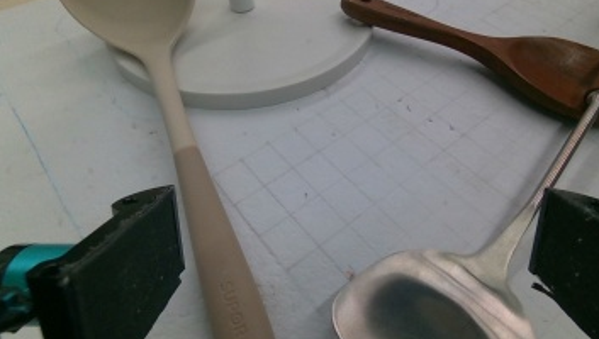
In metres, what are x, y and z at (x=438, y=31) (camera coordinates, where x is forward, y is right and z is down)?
(0.255, 0.098, -0.097)

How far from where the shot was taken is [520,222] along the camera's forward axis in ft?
0.61

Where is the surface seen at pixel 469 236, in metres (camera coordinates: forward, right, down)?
(0.183, 0.087, 0.034)

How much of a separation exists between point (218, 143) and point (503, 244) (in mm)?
168

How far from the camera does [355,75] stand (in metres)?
0.26

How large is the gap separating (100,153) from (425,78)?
0.708ft

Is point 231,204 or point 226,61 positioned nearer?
point 231,204

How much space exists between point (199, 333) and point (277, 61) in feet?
0.58

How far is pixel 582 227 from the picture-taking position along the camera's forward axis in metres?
0.07

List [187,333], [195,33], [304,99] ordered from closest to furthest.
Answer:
[187,333], [304,99], [195,33]

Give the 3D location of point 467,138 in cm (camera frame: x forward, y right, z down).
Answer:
(22.3, 10.4, -1.9)

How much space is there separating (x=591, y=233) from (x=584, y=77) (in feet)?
0.77

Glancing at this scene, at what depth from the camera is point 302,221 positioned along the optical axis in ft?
0.63

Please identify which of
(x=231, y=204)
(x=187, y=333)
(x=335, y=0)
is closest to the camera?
(x=187, y=333)

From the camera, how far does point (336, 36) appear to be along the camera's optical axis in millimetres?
272

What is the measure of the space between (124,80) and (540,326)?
0.29 metres

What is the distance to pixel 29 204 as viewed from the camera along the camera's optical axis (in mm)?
204

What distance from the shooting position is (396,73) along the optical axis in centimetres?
26.1

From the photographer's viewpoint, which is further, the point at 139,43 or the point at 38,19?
the point at 38,19

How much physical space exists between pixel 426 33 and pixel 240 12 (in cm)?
14.3

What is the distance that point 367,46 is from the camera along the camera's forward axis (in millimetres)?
275

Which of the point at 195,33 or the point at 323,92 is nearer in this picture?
the point at 323,92

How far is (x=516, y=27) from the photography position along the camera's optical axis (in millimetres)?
293
